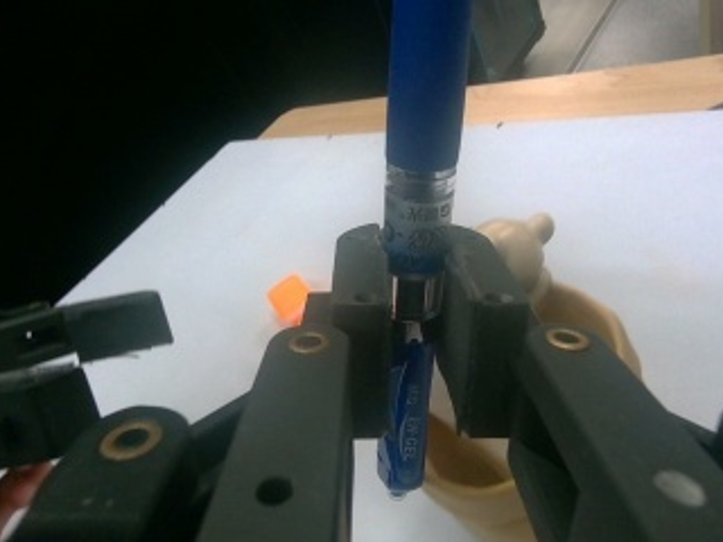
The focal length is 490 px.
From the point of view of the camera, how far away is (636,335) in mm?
214

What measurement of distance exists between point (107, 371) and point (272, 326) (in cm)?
15.6

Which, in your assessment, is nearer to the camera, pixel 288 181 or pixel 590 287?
pixel 590 287

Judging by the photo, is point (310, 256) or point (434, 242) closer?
point (434, 242)

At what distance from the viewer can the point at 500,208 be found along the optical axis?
0.315m

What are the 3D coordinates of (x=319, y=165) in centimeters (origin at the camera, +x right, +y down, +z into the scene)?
(-4.1, -10.3, 48.3)

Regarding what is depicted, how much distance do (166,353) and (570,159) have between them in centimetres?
32.0

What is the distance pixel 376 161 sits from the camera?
0.437 metres

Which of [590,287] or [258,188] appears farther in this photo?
[258,188]

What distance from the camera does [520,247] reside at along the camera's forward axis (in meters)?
0.144

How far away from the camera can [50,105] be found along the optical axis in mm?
853

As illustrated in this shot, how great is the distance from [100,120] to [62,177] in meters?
0.128

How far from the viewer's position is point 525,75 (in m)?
1.787

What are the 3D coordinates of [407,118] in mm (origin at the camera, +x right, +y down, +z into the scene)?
(7, -23, 73)

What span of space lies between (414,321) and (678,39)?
191.2cm

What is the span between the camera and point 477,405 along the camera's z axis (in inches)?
3.04

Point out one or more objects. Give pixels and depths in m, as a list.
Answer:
- blue pen (428,116): 0.072 m

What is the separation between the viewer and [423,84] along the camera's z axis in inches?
2.77
